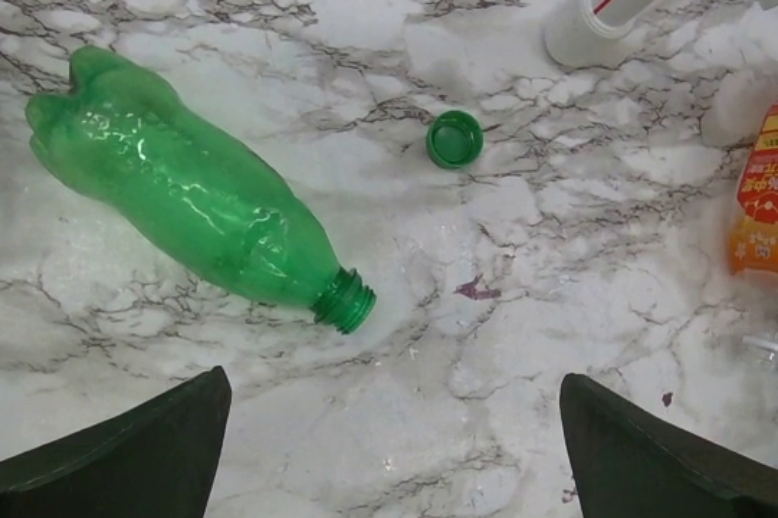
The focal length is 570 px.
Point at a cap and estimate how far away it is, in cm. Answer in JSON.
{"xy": [453, 135], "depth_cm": 31.2}
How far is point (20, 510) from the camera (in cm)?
7.2
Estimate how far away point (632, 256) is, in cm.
35.1
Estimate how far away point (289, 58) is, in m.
0.294
